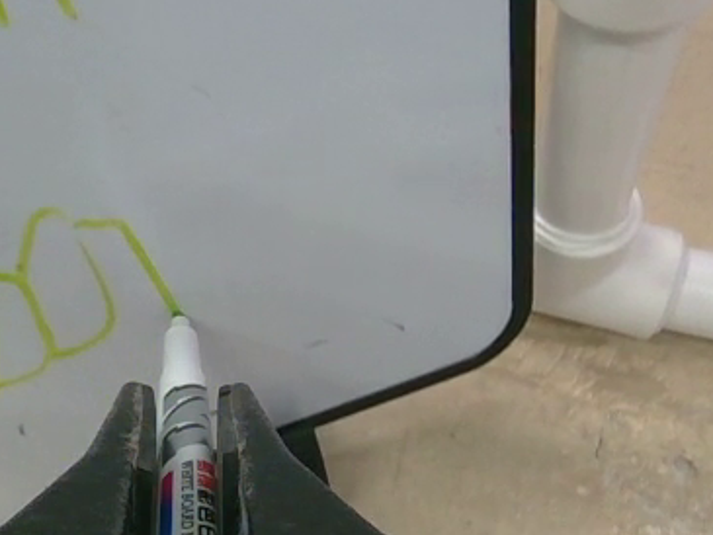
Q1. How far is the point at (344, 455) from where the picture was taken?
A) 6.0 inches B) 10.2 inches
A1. B

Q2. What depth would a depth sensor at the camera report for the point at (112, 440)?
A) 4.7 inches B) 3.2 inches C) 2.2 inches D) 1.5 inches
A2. A

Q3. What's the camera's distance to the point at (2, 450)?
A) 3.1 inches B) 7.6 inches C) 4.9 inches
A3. B

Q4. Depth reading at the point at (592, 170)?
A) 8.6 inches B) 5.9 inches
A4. A

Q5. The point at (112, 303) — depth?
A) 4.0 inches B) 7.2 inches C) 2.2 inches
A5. B

